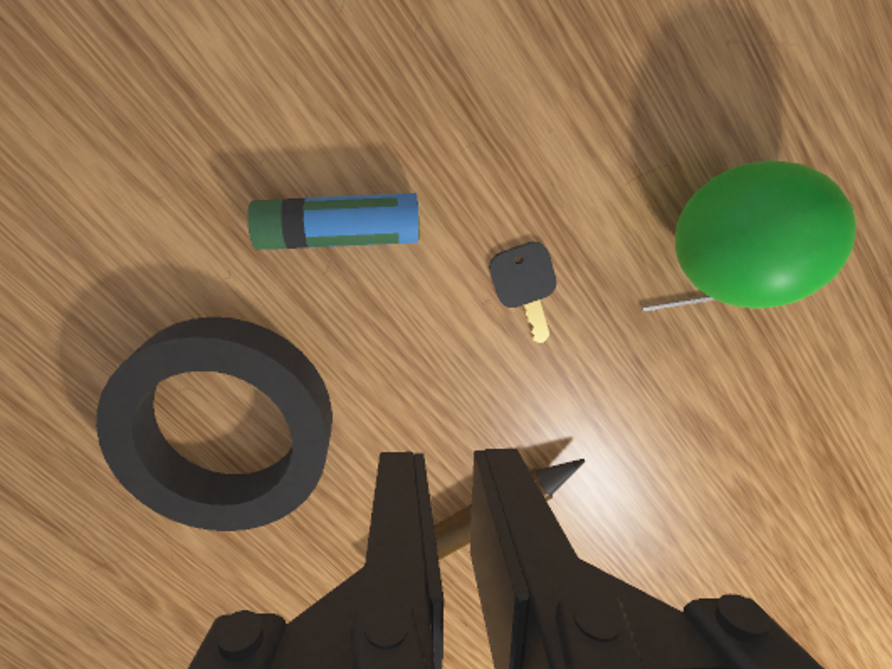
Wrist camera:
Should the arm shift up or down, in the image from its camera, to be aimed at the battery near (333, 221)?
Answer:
Up.
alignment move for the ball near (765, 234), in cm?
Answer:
Right: 12.2 cm and up: 2.4 cm.
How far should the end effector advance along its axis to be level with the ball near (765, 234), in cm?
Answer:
10.3 cm.
